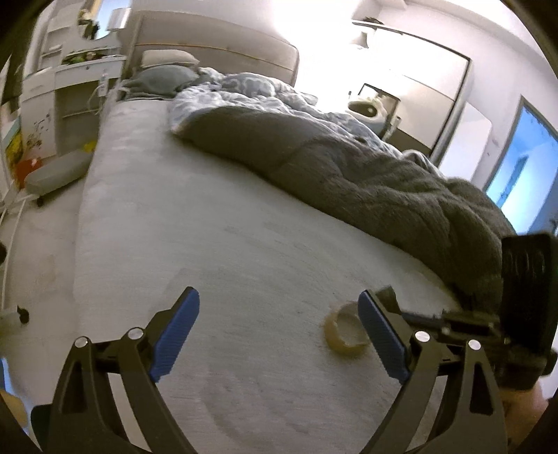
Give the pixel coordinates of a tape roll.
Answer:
(343, 332)

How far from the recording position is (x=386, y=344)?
75 mm

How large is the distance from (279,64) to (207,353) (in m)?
2.06

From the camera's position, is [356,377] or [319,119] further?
[319,119]

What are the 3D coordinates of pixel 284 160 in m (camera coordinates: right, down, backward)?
(0.011, -0.107, -0.317)

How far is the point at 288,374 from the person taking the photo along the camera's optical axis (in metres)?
0.13

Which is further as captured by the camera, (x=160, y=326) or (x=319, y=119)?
(x=319, y=119)

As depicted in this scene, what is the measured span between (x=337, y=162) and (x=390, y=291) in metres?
0.25

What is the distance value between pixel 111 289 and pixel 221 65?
5.473 feet

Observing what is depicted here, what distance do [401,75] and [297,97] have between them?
128.0 cm

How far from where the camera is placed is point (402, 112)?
5.172ft

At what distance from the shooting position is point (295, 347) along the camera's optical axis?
152 millimetres

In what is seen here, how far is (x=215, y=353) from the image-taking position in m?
0.13

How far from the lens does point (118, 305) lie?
13.2 cm

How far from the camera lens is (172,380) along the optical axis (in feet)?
0.35

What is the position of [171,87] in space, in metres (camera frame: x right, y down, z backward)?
(-0.492, -0.668, -0.741)

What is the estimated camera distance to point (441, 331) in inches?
4.11

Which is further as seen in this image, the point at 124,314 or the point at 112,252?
the point at 112,252
